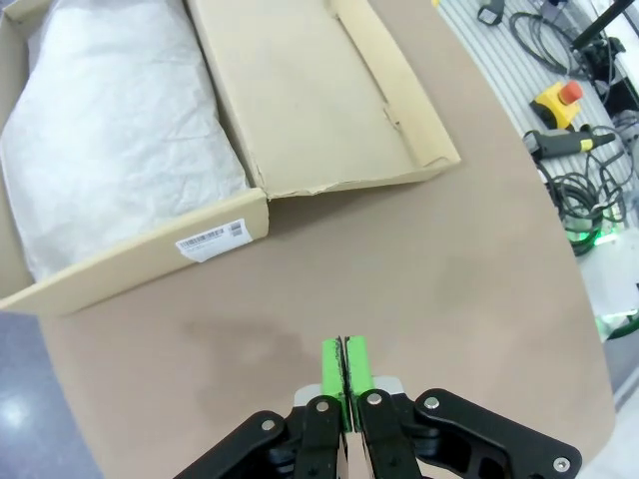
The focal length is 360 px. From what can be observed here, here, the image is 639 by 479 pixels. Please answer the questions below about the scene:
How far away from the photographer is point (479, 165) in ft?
1.269

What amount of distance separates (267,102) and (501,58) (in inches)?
23.10

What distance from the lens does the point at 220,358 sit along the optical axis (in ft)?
1.009

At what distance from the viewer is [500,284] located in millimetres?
370

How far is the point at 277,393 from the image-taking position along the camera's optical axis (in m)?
0.312

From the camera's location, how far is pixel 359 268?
34.4 centimetres

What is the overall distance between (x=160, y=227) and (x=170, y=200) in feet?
0.137

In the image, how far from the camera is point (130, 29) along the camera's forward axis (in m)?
0.252

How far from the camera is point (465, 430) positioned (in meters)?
0.082

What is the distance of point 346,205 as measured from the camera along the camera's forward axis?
35.1 cm

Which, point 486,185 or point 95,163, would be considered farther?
point 486,185

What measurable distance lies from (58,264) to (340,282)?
0.251m

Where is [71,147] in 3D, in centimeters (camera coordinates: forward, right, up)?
(22.3, -20.0, 8.8)

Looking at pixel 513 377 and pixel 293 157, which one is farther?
pixel 513 377

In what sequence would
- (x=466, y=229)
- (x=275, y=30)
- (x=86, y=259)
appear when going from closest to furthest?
1. (x=86, y=259)
2. (x=275, y=30)
3. (x=466, y=229)

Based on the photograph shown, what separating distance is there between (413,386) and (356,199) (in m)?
0.196

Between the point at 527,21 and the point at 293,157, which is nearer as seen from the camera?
the point at 293,157

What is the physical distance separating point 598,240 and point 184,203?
619 mm

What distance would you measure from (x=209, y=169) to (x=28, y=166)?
6.56 inches

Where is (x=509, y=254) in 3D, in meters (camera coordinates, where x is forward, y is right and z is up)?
(0.377, 0.209, 0.005)

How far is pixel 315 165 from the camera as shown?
26.7 centimetres

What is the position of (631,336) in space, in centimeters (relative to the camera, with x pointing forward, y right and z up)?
(51.0, 59.0, -15.0)

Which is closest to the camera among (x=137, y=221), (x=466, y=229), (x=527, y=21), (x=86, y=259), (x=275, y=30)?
(x=86, y=259)
